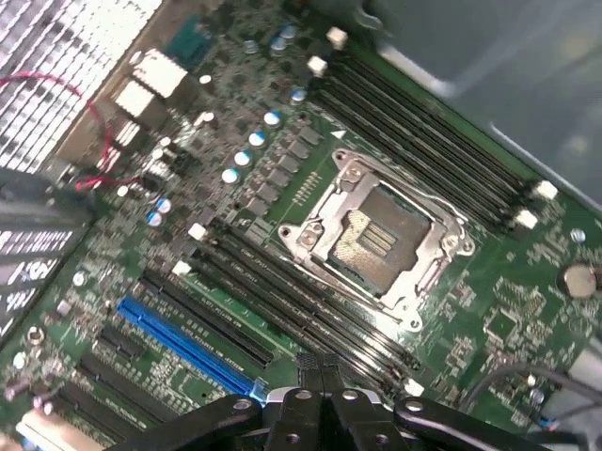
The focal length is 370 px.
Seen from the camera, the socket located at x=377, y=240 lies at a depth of 22.1 cm.
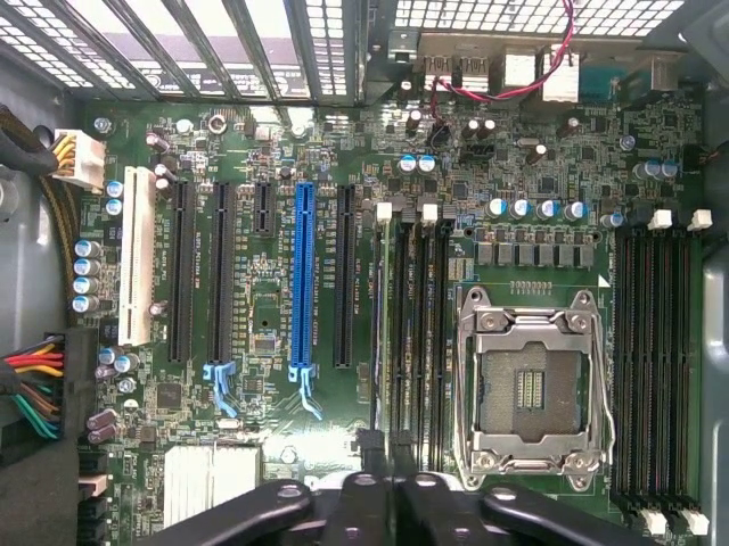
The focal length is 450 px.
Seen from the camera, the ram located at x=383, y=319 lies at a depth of 22.7 cm.
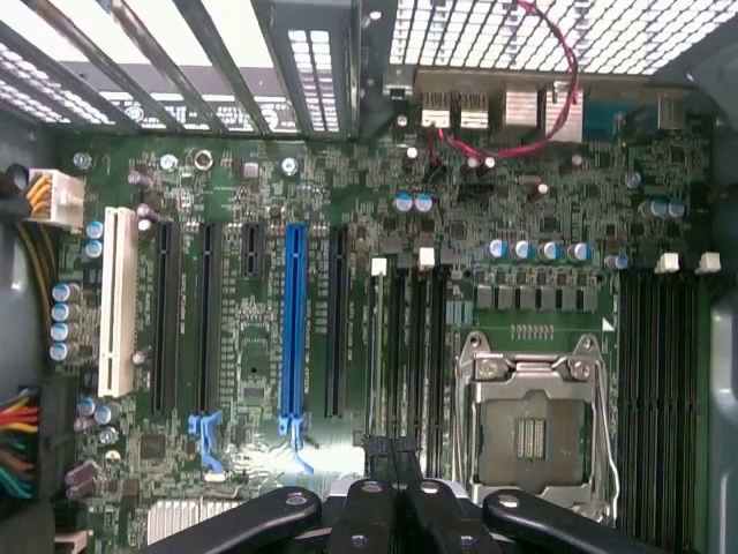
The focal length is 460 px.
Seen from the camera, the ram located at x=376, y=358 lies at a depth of 22.0 cm.
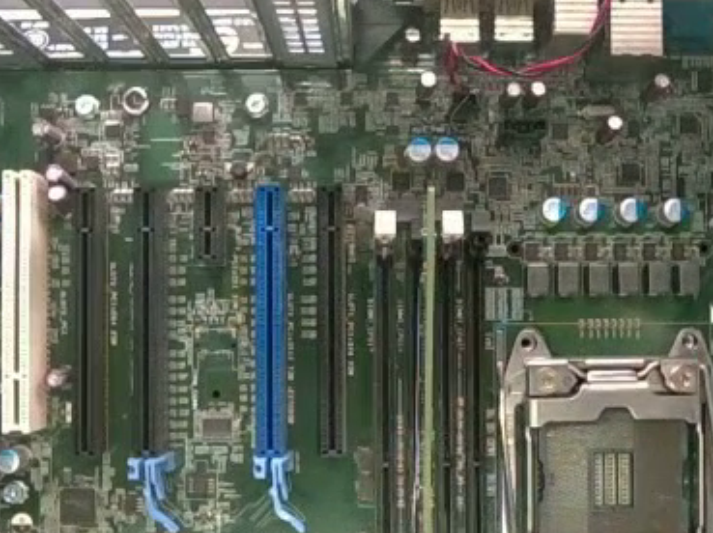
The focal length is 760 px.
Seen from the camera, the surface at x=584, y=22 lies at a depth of 24.0 cm.
